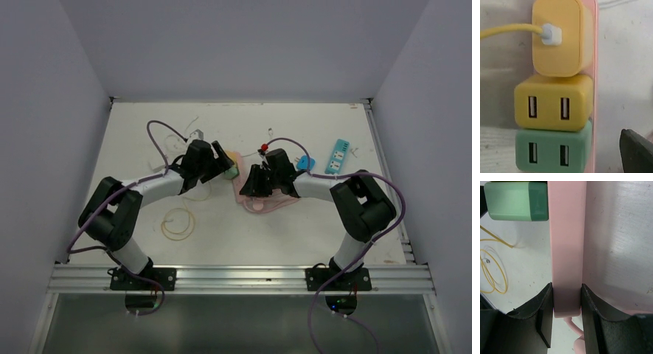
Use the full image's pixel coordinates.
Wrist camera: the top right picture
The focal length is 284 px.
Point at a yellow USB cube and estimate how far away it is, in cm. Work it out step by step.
Position in the image: (553, 102)
Endpoints: (514, 102), (592, 103)
Size in pixels = sqrt((592 - 514)^2 + (103 - 102)^2) = 78 px
Real size: about 4.4 cm
Distance = focal length * real size / size in pixels = 284 * 4.4 / 78 = 16.0 cm
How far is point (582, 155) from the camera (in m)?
0.154
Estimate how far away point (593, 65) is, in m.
0.185
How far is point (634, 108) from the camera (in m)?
0.298
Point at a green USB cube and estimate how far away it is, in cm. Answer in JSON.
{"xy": [553, 153], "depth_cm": 15.7}
